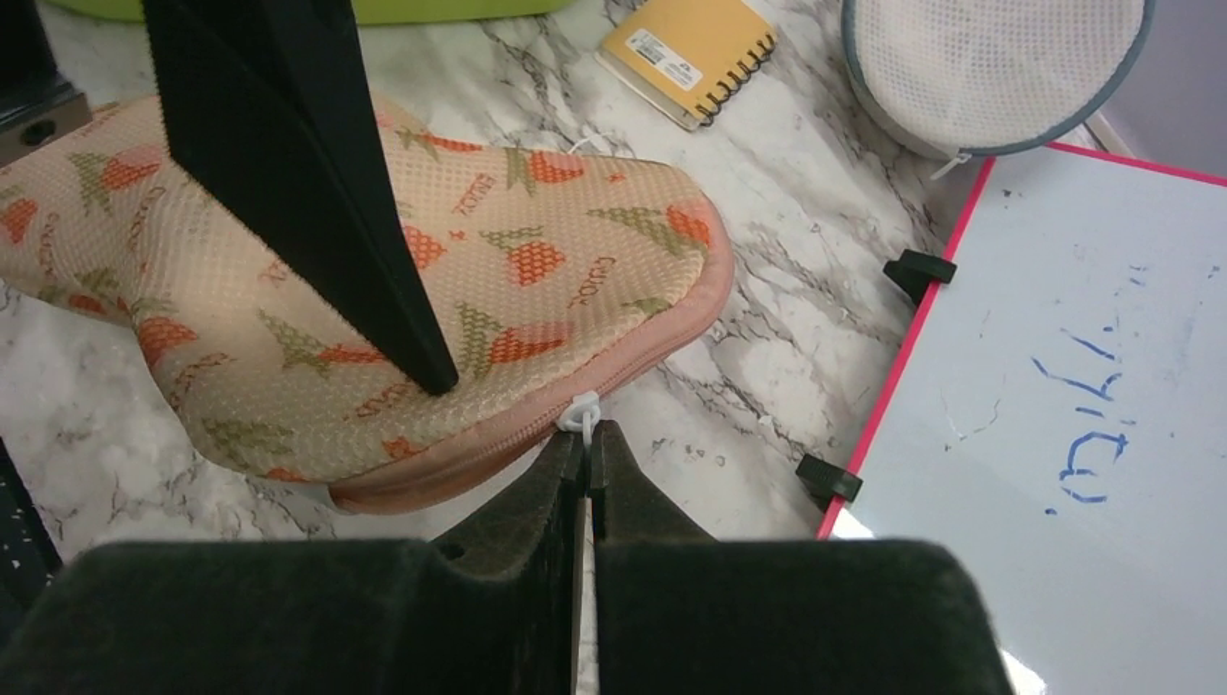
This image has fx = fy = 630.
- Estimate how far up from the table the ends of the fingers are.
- Approx. 17.1 centimeters.
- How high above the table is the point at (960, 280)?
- Approx. 4.0 centimeters.
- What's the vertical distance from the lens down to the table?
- Approx. 31.6 centimeters.
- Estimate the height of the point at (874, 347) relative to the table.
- Approx. 0.0 centimeters.
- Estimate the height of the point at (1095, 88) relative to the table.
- Approx. 10.4 centimeters.
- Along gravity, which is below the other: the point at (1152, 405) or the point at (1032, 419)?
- The point at (1032, 419).
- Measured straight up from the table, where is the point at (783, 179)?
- Approx. 0.0 centimeters.
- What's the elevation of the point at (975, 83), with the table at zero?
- Approx. 7.2 centimeters.
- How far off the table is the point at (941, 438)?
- Approx. 4.8 centimeters.
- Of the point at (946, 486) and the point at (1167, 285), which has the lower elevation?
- The point at (946, 486).
